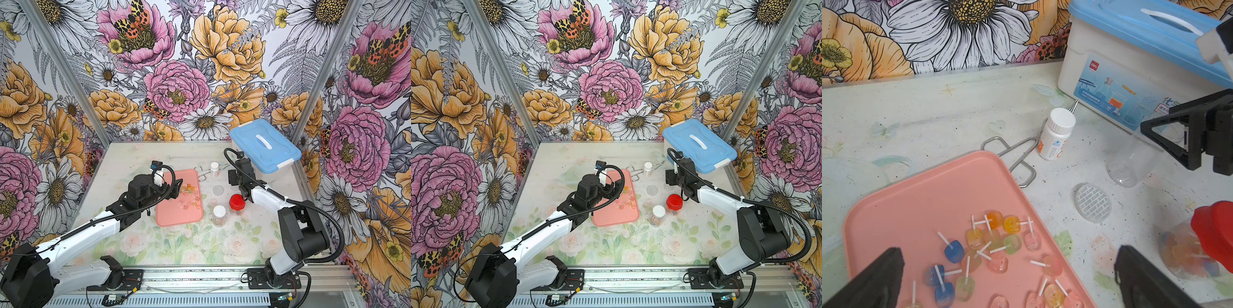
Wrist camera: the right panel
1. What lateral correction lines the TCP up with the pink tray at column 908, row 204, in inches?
5.7 inches left or so.
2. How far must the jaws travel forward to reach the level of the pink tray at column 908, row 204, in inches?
Something like 6.8 inches.
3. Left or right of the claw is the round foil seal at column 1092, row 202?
Right, as far as I can tell.
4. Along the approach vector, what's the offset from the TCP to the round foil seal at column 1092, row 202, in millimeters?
Around 207 millimeters forward.
